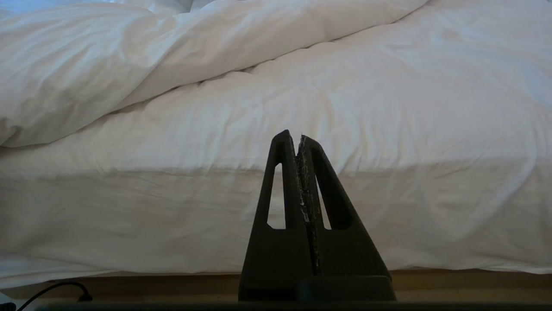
| point (147, 141) vs point (466, 38) nearer | point (147, 141) |
| closer one (point (165, 246), point (210, 188)) | point (210, 188) |
| straight-line distance point (214, 96) to point (183, 190) (millimeters) | 137 |
